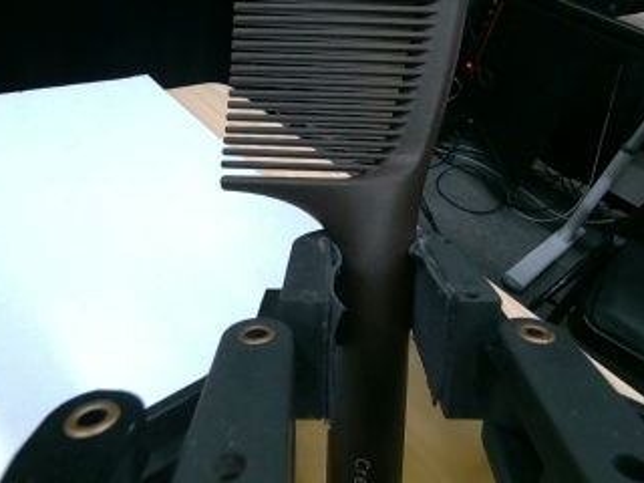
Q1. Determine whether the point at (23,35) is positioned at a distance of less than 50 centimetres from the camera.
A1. no

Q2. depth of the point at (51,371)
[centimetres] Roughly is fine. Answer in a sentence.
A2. Along the camera's viewing axis, the point at (51,371) is 23 centimetres out.

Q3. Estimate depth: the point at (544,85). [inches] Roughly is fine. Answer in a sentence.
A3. Relative to the camera, the point at (544,85) sits at a depth of 52 inches.

